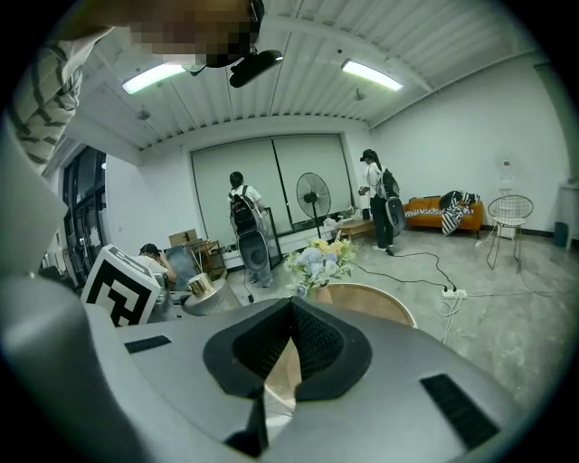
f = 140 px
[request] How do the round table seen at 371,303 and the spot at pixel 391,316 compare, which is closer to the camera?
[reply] The spot at pixel 391,316.
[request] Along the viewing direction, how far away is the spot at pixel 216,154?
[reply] 7.6 feet.
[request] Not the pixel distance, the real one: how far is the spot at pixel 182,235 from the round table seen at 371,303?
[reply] 9.2 feet.
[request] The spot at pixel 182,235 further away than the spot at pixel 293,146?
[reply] No.
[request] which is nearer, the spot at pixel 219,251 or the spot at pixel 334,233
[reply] The spot at pixel 219,251.
